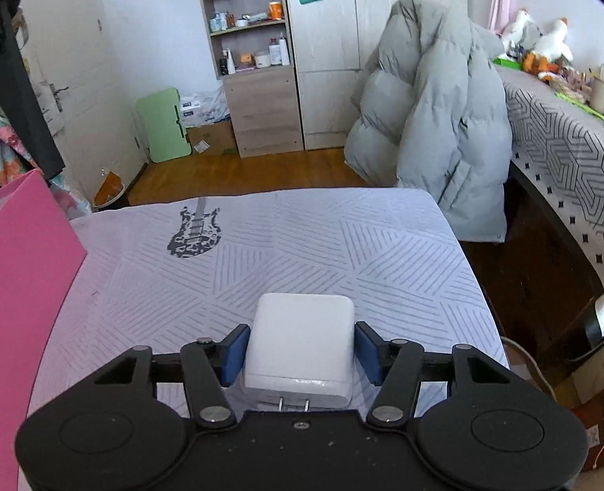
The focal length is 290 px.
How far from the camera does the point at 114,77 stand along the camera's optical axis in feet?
5.446

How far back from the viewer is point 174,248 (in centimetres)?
23.9

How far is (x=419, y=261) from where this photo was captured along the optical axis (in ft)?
0.675

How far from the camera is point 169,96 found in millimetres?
1909

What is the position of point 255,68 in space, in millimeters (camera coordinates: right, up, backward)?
(-297, 1163, -1639)

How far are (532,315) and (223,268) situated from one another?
83.9 centimetres

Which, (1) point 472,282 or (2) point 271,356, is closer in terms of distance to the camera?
(2) point 271,356

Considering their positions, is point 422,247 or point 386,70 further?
point 386,70

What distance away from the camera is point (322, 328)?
0.405 ft

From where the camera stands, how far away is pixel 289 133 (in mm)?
1905

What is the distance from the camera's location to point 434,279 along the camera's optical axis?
19.2 cm

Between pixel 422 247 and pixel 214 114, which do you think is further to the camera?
pixel 214 114

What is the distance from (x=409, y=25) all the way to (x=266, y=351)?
0.838 meters

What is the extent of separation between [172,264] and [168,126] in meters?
2.335

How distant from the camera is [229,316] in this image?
0.183 meters

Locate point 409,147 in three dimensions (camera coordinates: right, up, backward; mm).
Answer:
(238, 220, -596)

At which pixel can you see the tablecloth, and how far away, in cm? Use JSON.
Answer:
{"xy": [344, 243], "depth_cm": 22.3}

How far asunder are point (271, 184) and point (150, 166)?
4.201 ft
